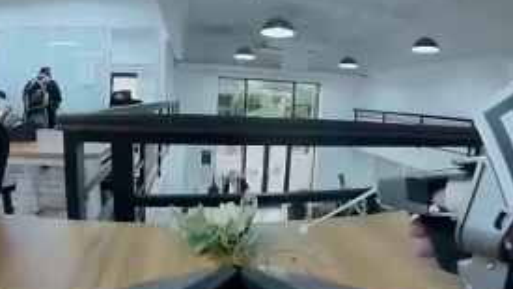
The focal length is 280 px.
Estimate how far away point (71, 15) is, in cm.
467.4
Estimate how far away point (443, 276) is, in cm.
48.0
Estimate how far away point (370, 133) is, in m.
0.90
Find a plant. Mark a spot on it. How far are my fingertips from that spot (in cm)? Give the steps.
Where the fingertips would meet: at (265, 264), depth ≈ 11.0 cm
Plant: at (221, 226), depth ≈ 57.7 cm
Forward = object depth - fingertip depth = 57.7 - 11.0 = 46.7 cm
Right of the fingertips ≈ -6.1 cm
Down from the fingertips ≈ 14.0 cm
Straight-line distance = √(forward² + right² + down²) = √(46.7² + (-6.1)² + 14.0²) = 49.1 cm
